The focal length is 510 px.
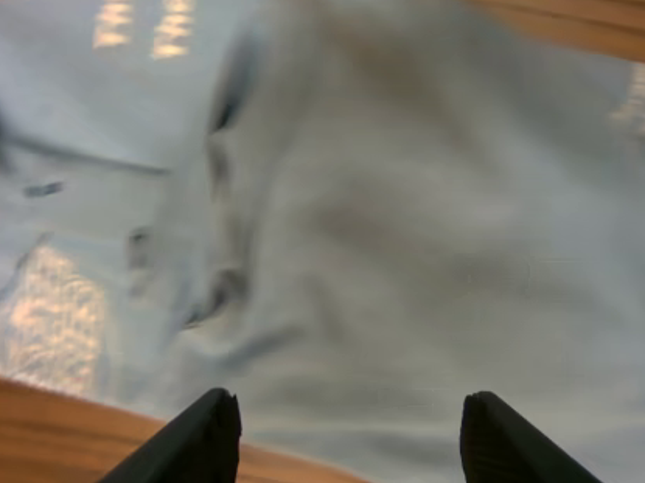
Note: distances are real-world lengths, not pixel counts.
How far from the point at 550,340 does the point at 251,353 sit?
117 millimetres

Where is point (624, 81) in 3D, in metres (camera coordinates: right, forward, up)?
(0.097, 0.155, 0.051)

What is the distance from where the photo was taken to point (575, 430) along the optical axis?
195mm

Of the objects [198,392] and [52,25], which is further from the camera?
[198,392]

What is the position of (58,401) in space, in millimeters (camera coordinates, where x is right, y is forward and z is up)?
(-116, 228, -70)

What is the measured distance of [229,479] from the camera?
0.305ft

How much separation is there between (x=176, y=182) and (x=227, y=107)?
0.034 m

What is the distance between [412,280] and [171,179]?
0.097 metres

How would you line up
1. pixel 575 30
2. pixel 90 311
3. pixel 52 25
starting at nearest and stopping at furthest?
pixel 575 30 → pixel 52 25 → pixel 90 311

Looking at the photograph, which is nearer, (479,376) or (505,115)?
(505,115)

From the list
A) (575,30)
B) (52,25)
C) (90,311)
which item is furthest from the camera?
(90,311)

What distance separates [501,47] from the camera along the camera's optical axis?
15.8 cm

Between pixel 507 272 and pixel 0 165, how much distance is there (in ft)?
0.640

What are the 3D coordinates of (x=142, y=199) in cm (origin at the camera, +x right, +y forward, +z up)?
(-6.7, 19.3, 1.6)

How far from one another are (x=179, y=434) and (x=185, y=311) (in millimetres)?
134

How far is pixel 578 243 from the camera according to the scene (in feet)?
0.566

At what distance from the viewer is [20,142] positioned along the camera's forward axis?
193 millimetres

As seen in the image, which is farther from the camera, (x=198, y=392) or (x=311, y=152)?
(x=198, y=392)

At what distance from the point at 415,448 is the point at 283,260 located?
9.7 centimetres

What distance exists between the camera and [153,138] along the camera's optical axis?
0.185 metres

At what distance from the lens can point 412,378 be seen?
199mm

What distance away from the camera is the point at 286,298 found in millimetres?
196

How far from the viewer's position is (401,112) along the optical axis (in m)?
0.169
